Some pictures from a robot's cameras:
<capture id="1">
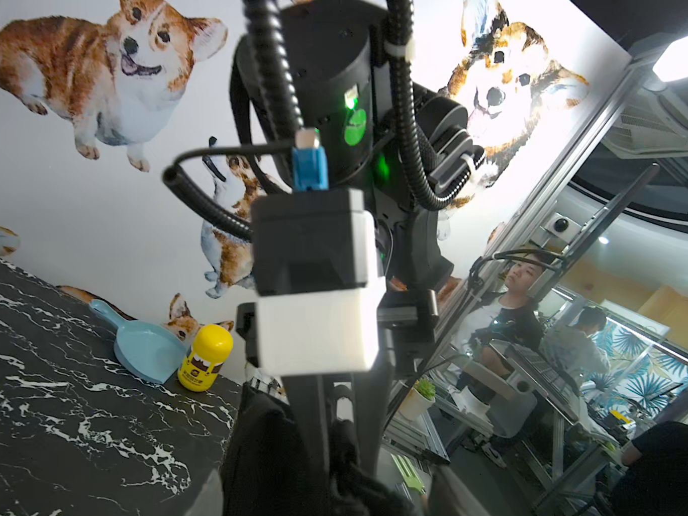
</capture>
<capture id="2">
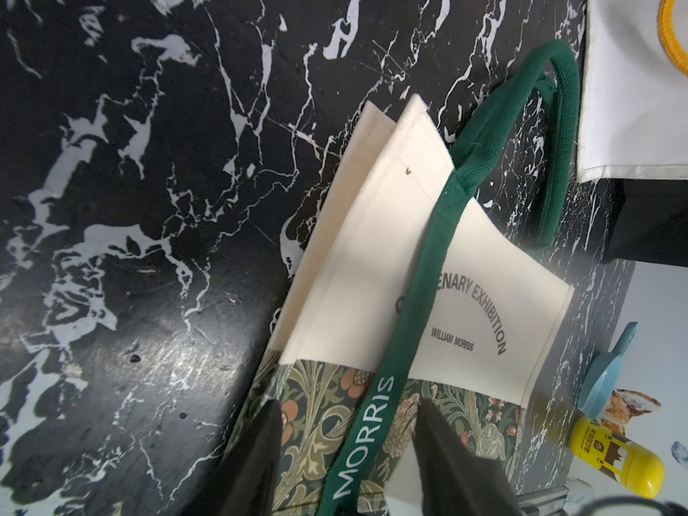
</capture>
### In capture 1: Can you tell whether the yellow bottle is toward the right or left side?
left

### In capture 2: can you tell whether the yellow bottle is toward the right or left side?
right

